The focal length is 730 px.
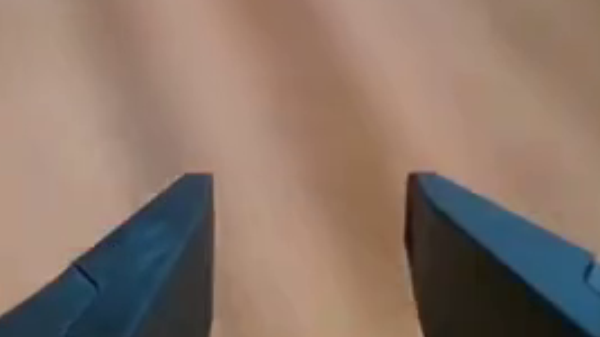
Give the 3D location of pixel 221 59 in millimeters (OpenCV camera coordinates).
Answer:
(-28, -39, 256)

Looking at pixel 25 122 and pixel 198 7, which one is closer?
pixel 25 122

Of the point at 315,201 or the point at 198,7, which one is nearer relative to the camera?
the point at 315,201

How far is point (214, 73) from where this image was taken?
0.832ft

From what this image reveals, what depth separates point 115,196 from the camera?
229 millimetres

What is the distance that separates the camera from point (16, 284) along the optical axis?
0.212 m

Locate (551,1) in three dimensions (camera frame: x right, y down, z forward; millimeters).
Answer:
(100, -67, 293)

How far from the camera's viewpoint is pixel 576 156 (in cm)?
26.3

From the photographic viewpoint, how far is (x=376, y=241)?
237mm

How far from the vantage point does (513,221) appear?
0.091 metres

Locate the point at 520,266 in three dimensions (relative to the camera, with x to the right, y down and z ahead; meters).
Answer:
(0.022, 0.010, 0.078)

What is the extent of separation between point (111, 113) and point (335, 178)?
0.254ft

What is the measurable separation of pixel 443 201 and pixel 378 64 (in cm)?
17.6

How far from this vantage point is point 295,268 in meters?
0.229

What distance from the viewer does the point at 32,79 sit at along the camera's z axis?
0.241m

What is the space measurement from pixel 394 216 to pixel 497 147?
48 mm

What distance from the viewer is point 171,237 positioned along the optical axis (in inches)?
3.25

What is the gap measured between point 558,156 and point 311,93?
89 mm

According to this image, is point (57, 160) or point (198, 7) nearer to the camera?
point (57, 160)

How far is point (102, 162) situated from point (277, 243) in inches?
2.42

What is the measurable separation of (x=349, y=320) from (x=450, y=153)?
6.9 cm
